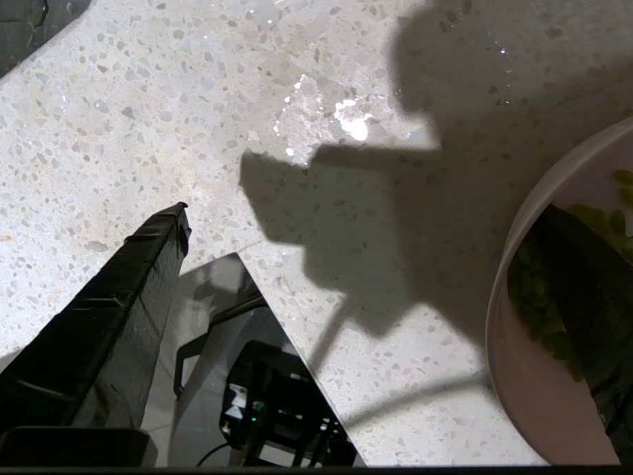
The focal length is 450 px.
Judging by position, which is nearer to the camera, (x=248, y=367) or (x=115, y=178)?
(x=115, y=178)

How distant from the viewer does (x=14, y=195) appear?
0.18 meters

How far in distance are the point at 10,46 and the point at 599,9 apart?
46.0 cm

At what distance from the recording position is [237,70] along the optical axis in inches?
5.69

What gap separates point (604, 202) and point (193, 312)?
1229 millimetres

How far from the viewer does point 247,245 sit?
0.17 meters

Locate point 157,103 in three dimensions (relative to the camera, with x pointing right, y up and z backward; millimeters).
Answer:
(-55, 46, -155)

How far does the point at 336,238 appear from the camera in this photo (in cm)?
15.7

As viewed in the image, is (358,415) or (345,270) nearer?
(345,270)

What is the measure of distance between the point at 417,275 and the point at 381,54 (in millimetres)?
73

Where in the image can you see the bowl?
[546, 399]

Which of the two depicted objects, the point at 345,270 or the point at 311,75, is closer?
the point at 311,75

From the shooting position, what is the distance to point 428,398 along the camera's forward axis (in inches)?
6.76

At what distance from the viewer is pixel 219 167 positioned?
15.8cm

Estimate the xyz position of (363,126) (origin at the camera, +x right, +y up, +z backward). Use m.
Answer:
(0.015, 0.035, -0.141)

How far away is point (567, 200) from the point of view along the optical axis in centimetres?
13.4

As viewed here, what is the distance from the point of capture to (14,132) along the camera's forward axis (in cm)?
17.4
